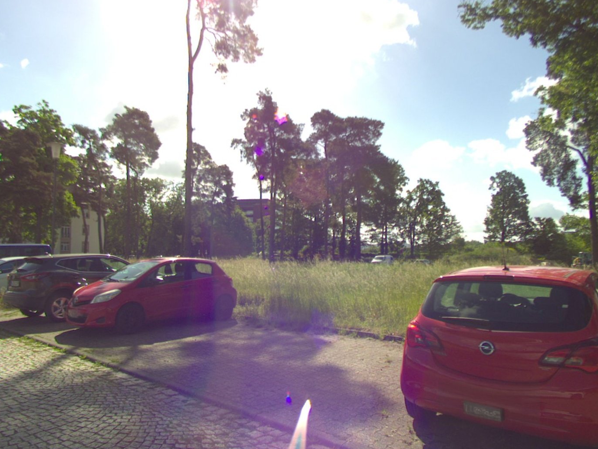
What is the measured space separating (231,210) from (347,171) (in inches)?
1004

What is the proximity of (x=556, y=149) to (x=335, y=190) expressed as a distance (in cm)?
2304

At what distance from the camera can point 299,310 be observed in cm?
1014

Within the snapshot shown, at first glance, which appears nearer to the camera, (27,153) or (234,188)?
(27,153)

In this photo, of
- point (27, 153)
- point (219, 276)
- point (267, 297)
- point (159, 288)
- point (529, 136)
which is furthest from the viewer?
point (529, 136)

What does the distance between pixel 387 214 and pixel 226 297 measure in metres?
43.0

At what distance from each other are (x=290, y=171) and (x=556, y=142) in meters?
28.8

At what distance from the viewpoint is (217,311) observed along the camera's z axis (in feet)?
32.8

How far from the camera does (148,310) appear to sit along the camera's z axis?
8.59 m

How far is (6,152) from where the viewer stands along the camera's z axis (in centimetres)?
3522

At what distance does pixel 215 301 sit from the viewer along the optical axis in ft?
32.8

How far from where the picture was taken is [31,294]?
9.29 metres

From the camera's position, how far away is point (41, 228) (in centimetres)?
4777

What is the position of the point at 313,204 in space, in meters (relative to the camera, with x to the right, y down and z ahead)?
(2.23, -3.09, 71.31)

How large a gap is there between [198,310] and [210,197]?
69372 mm

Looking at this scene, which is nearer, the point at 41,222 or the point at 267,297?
the point at 267,297

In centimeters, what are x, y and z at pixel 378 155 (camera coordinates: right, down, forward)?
(929, -780, 5206)

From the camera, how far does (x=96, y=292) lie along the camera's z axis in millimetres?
8538

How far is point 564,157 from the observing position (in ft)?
142

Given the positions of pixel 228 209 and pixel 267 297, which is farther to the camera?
pixel 228 209

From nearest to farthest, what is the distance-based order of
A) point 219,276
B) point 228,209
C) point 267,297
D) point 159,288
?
point 159,288
point 219,276
point 267,297
point 228,209

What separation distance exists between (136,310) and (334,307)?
4.33 metres

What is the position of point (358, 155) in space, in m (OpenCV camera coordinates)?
(7.11, -8.00, 52.88)
